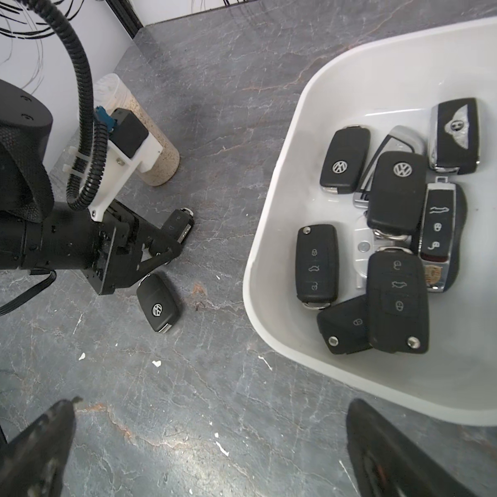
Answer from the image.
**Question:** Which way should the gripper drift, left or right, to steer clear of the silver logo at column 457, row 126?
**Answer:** left

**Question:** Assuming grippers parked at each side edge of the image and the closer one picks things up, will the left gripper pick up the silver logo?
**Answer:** no

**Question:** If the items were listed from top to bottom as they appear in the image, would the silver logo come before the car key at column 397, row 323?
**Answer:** yes

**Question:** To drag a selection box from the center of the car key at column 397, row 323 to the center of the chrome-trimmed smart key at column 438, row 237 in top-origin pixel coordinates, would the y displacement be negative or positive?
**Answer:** negative

